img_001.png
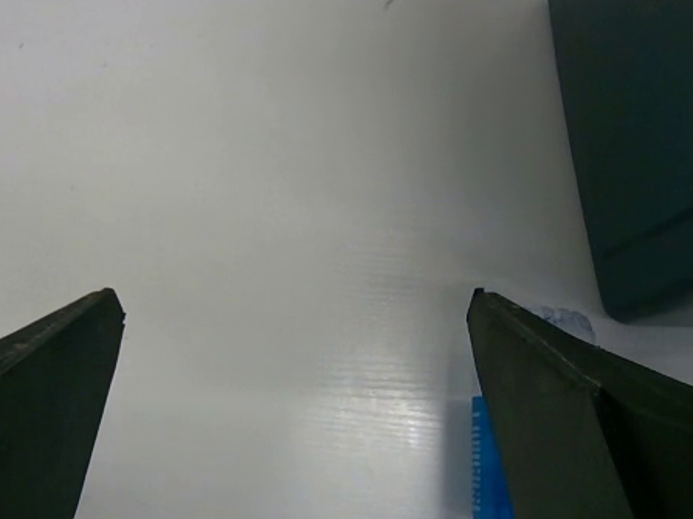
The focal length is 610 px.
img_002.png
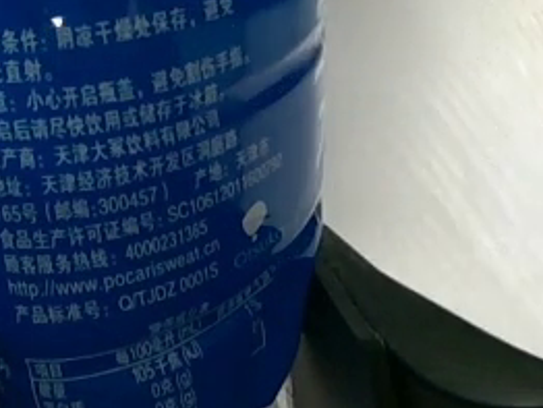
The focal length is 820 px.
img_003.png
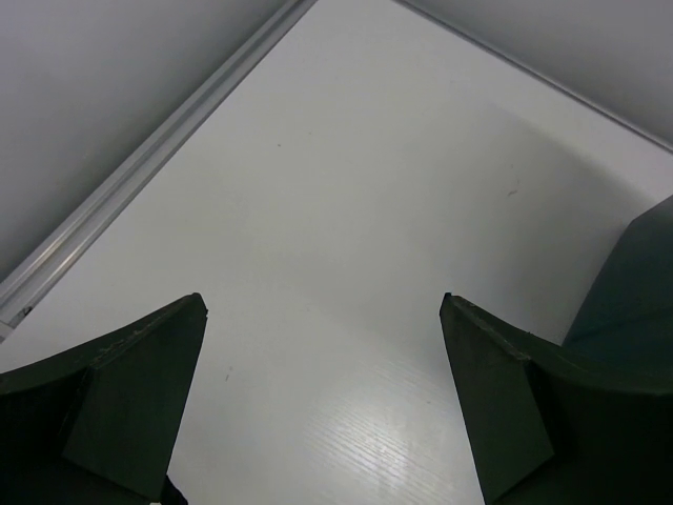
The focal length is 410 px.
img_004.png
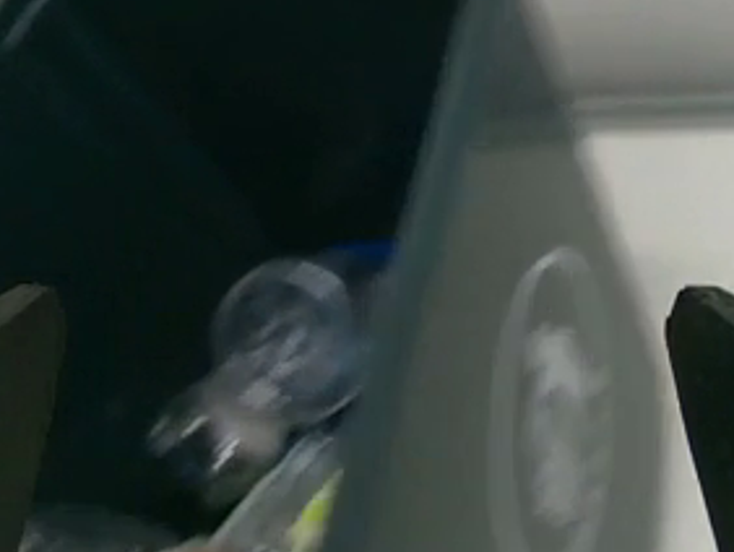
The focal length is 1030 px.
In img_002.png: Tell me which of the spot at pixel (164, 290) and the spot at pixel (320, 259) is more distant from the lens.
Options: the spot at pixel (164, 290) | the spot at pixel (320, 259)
the spot at pixel (320, 259)
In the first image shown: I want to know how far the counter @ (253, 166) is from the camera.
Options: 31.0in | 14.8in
14.8in
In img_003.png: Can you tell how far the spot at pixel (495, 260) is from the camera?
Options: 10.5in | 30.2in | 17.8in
17.8in
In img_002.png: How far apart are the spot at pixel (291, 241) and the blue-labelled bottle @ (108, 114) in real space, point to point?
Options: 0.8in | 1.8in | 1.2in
1.2in
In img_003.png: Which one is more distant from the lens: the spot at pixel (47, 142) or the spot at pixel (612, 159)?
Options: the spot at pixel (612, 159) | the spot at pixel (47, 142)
the spot at pixel (612, 159)
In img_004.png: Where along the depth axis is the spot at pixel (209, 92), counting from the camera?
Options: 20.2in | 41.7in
20.2in
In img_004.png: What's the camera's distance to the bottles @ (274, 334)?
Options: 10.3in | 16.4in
16.4in
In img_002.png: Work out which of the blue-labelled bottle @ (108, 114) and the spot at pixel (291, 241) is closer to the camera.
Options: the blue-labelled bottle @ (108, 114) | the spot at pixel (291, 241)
the blue-labelled bottle @ (108, 114)
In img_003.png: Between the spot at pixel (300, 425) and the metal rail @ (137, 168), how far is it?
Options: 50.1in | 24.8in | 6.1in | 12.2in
12.2in
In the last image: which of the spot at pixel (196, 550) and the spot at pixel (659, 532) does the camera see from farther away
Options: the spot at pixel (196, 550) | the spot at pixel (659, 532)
the spot at pixel (659, 532)
